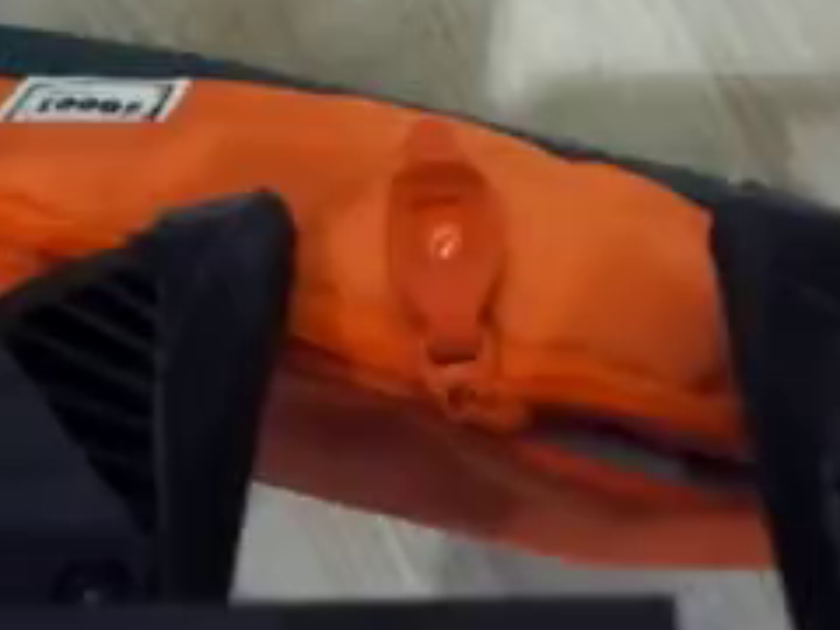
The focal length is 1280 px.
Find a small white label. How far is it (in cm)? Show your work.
Position in the image: (61, 99)
Edge pixels: (8, 99), (180, 99)
Size in the image = 180 − 8 = 172 px
Real size ≈ 3.5 cm
Depth = focal length × real size / size in the image = 1280 × 3.5 / 172 = 26.0 cm
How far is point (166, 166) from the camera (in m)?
0.230
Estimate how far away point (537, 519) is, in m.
0.223
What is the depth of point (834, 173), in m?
0.289
